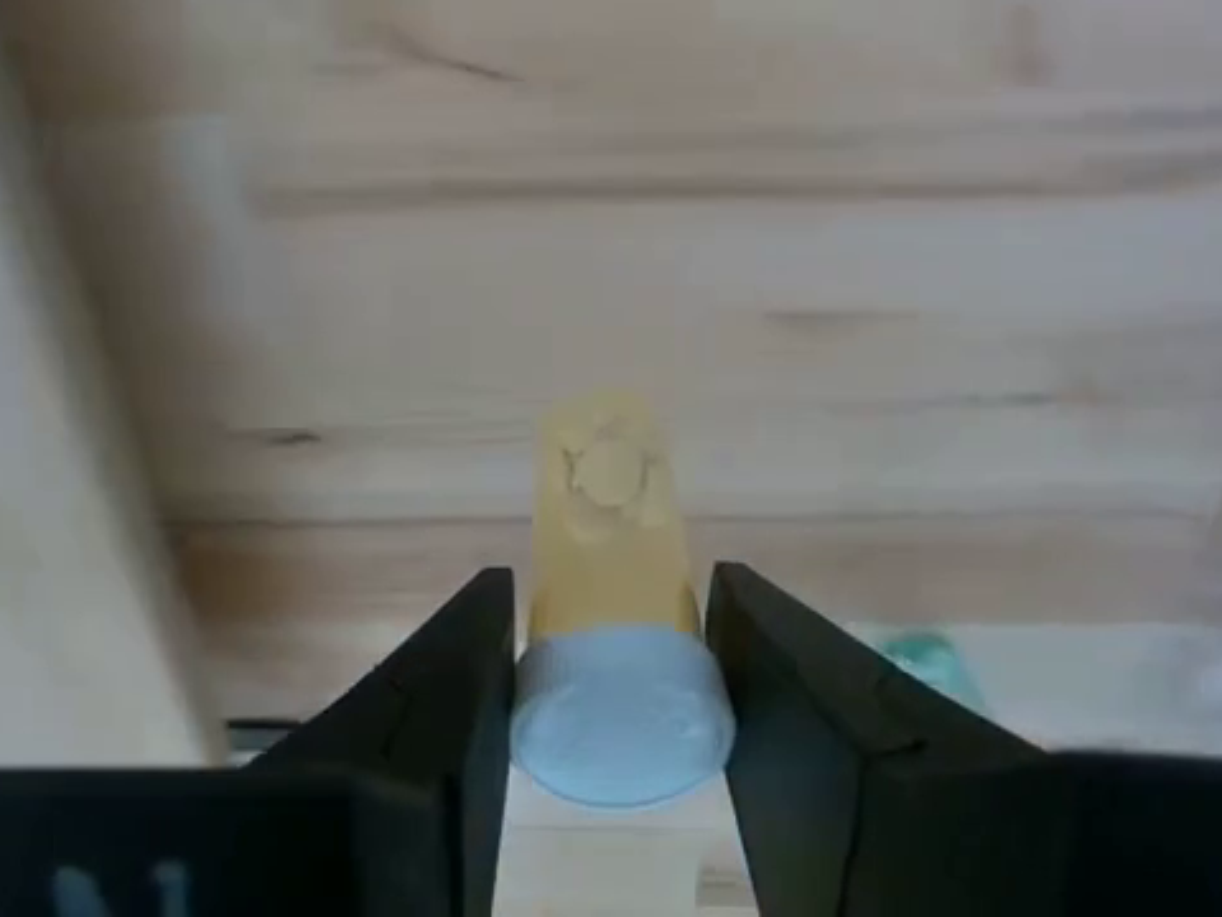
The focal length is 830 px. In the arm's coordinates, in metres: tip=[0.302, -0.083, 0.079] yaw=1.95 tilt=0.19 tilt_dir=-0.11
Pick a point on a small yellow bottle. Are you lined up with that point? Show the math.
Small yellow bottle: at (604, 551)
Where the gripper would land: (604, 599)
Error right in the image ≈ 0.000 m
Error up in the image ≈ 0.008 m
Image right, in the arm's axes = (cos(yaw), sin(yaw)) = (cos(1.95), sin(1.95)) = (-0.370, 0.929)
Image up, in the arm's axes = (-sin(yaw), cos(yaw)) = (-0.929, -0.370)
Move = error right * image right + error up * image up = 0.000 * (-0.370, 0.929) + 0.008 * (-0.929, -0.370) = (-0.007, -0.003) m
New position = tip + move = (0.302, -0.083) + (-0.007, -0.003) = (0.295, -0.086) m
Length of the move = sqrt((-0.007)^2 + (-0.003)^2) = 0.008 m
Lined up (within 0.02 m)? 0.008 < 0.02, so yes
